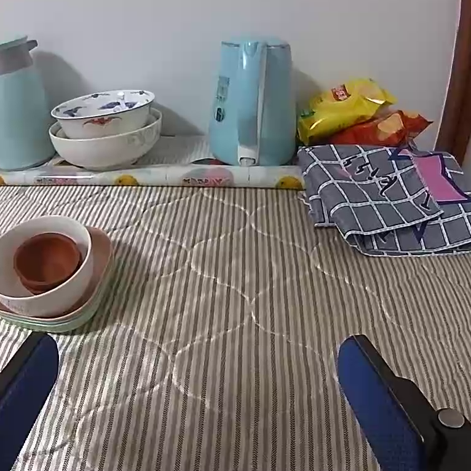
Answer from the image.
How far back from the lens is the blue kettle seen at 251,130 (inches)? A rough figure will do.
~20in
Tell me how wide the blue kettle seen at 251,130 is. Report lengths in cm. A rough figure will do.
~13cm
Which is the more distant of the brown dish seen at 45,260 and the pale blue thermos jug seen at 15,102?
the pale blue thermos jug
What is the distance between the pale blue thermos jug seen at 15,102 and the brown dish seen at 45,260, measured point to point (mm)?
~363mm
